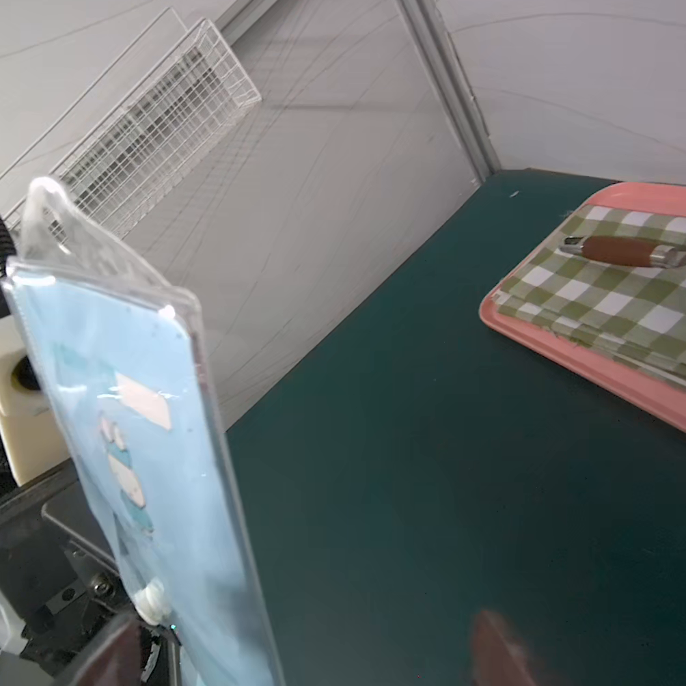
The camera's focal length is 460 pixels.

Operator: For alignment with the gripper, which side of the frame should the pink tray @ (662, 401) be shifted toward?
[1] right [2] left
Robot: [2] left
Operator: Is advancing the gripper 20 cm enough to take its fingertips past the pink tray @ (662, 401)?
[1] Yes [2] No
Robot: [2] No
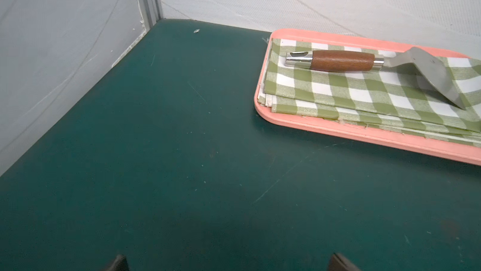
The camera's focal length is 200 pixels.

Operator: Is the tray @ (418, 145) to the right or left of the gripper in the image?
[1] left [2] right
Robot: [2] right
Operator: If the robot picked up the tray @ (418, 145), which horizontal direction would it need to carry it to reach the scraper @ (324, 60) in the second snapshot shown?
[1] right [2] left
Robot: [2] left
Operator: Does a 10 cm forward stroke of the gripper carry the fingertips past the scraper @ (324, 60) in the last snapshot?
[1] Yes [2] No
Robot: [2] No
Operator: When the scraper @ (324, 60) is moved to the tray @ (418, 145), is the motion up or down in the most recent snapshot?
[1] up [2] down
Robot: [2] down
